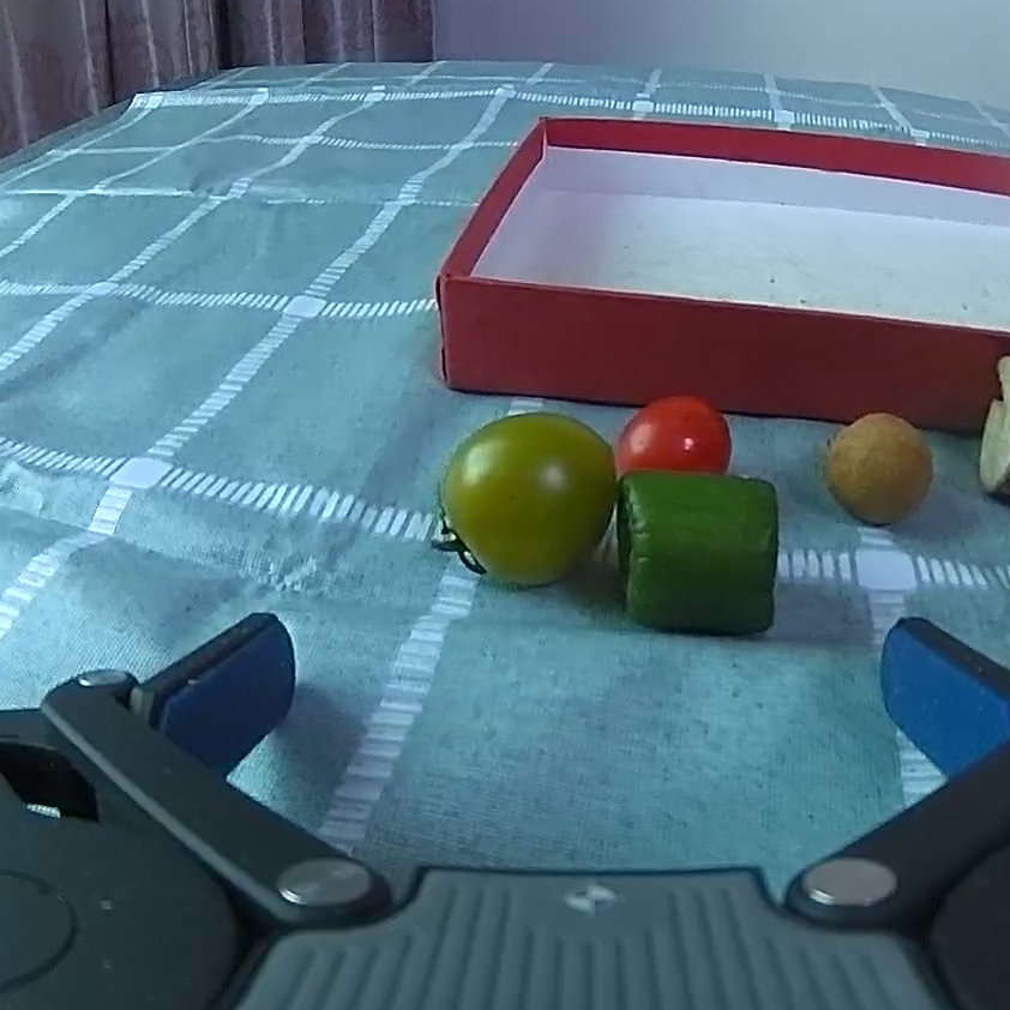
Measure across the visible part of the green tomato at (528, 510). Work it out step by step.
Physical span ≈ 3.4 cm
Opposite edges: (528, 414), (528, 585)
Apparent span = 585 - 414 = 171 px
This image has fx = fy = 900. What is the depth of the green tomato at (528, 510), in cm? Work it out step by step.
Depth = focal length × physical span / apparent span = 900 × 3.4 / 171 = 17.9 cm
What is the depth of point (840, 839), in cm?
12.7
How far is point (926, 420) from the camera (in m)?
0.236
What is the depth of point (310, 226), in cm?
36.2
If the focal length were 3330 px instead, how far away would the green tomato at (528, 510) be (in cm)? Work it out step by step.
Depth = focal length × physical span / apparent span = 3330 × 3.4 / 171 = 66.2 cm
